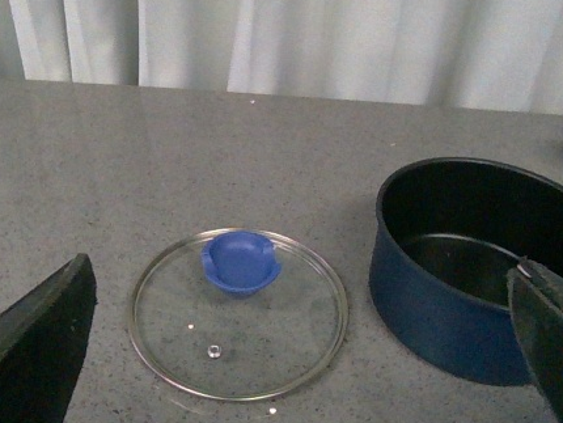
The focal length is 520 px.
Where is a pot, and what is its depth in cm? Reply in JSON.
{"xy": [461, 220], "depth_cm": 46.9}
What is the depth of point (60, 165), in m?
0.58
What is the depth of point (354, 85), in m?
0.73
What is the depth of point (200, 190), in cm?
54.7
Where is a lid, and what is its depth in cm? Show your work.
Location: (225, 345)
Endpoints: (128, 314), (347, 314)
Apparent size = 347 − 128 = 219 px
Real size ≈ 16.7 cm
Depth = focal length × real size / apparent size = 520 × 16.7 / 219 = 39.7 cm
